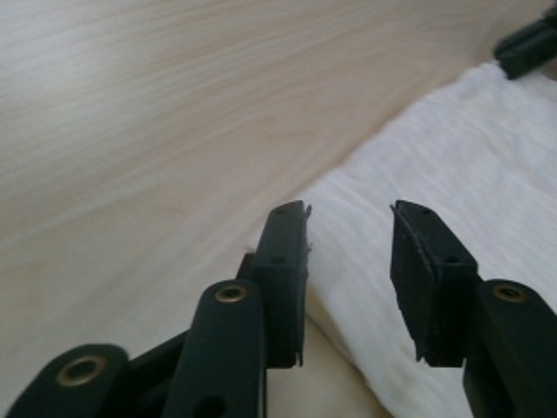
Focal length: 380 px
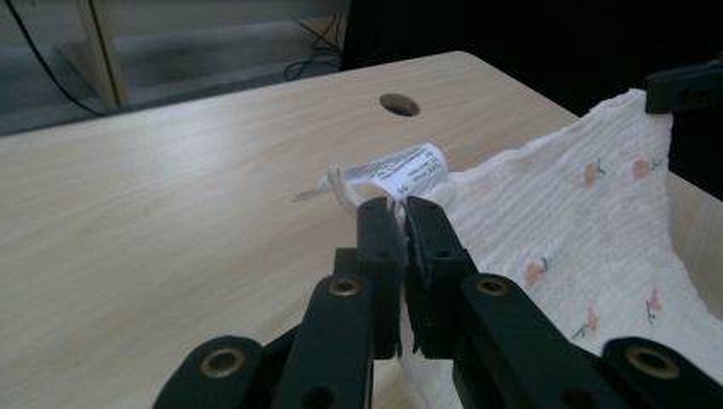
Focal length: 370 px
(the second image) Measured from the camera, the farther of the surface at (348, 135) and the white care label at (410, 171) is the surface at (348, 135).
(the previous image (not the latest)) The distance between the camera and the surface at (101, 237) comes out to 15cm.
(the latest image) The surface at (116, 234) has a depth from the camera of 24cm.
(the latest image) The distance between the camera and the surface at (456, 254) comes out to 8cm.
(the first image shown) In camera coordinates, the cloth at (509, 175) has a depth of 21cm.
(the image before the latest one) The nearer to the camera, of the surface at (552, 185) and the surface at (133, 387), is the surface at (133, 387).
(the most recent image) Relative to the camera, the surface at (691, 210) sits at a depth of 41cm.
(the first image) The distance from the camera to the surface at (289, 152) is 19cm.
